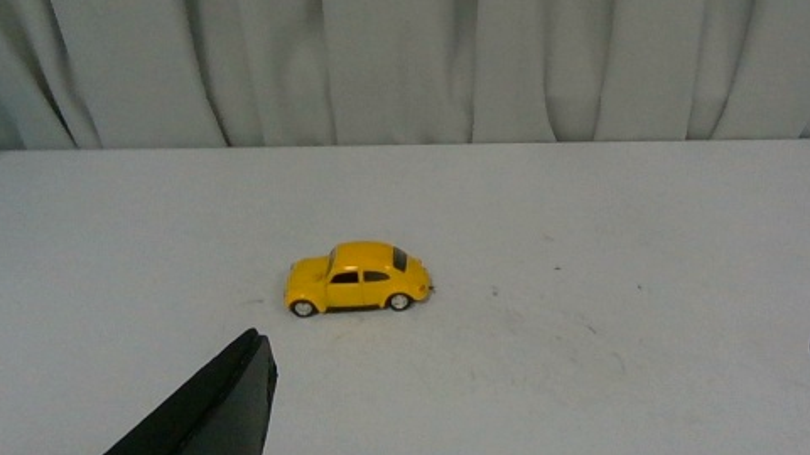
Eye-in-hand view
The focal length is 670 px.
lateral correction for the toy near (363, 275) - 77 mm to the left
